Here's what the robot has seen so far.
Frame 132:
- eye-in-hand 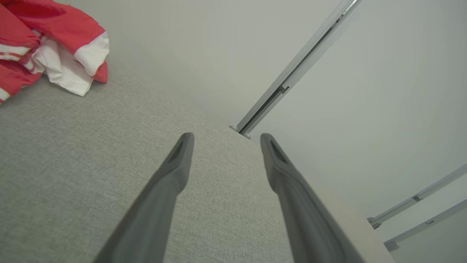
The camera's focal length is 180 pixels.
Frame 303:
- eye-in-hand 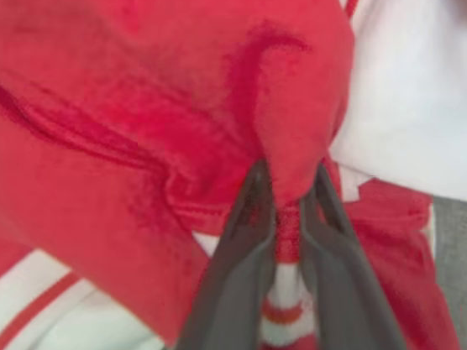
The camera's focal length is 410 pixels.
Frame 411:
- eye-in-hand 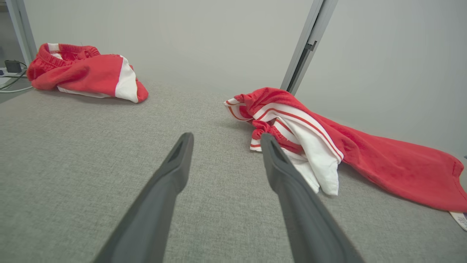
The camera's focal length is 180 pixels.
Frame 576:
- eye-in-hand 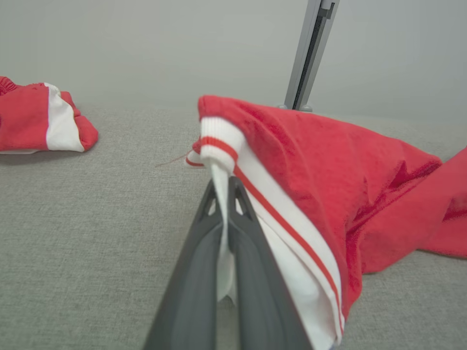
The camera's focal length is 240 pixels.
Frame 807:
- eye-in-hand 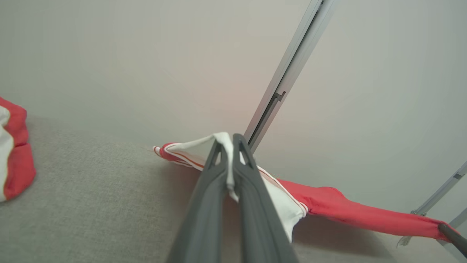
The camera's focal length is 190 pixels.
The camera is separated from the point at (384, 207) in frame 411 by 9 inches.
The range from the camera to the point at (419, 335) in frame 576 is 6 inches.
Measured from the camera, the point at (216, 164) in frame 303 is 4 inches away.
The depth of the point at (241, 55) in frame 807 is 21 inches.
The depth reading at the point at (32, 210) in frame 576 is 8 inches.
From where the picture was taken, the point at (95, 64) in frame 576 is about 23 inches away.
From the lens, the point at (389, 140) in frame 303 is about 4 inches away.
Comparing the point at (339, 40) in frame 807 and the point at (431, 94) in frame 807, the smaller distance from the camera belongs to the point at (339, 40) in frame 807.
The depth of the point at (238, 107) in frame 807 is 24 inches.
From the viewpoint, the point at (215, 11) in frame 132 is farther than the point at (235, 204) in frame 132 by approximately 12 inches.
